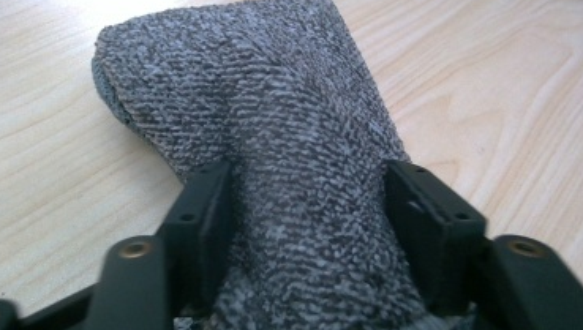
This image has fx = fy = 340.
The 3D distance between pixel (37, 29) and the cloth at (258, 78) comes to 138 mm.
In camera coordinates, pixel (244, 71) has a depth of 90 mm.
The distance of pixel (413, 275) from pixel (244, 71) is about 63 mm.
As far as I can tell, pixel (413, 275) is 73 mm from the camera.
Relative to the camera, pixel (37, 29) is deeper than pixel (158, 157) by 25 mm.
